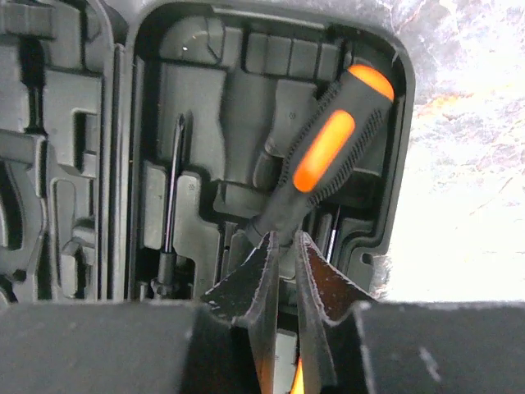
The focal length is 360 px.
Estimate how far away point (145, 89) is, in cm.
18.5
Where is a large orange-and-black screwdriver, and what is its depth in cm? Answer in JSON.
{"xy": [339, 131], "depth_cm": 16.2}
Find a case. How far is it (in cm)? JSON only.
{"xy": [73, 82], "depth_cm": 19.0}
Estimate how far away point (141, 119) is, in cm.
18.6
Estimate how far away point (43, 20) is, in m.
0.190
